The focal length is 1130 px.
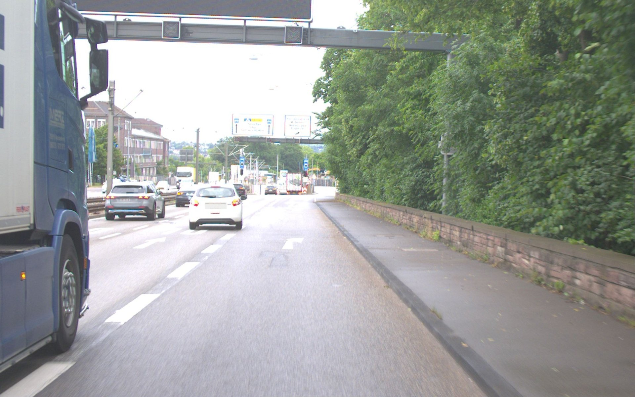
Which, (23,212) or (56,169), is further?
(56,169)

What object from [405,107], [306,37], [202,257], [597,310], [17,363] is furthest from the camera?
[405,107]

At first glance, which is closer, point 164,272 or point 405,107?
point 164,272

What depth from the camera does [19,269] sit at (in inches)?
318

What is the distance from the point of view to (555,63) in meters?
22.3

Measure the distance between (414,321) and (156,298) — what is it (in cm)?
393

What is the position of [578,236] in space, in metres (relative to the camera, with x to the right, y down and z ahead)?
(3.95, 0.63, 17.03)

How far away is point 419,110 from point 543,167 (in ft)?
62.2

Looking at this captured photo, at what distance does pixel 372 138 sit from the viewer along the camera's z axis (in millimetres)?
56281

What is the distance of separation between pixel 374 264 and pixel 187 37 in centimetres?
1231

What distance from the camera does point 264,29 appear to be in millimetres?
31649

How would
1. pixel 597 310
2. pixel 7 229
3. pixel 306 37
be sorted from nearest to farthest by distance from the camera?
pixel 7 229, pixel 597 310, pixel 306 37

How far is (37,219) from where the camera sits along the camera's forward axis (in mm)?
8839

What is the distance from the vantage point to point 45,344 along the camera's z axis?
8988 millimetres

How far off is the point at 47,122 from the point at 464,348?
4.20 meters

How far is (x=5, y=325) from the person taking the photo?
7686 mm

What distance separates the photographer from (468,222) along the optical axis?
25584mm

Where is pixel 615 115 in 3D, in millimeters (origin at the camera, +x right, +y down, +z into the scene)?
(4168, -1093, 15729)

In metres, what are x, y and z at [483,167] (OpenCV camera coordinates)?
(3.99, -0.64, 26.90)

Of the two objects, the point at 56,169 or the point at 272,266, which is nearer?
the point at 56,169

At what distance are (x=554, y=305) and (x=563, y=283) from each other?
119 centimetres

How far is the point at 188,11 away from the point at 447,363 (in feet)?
74.8

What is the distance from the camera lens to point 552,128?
58.9ft
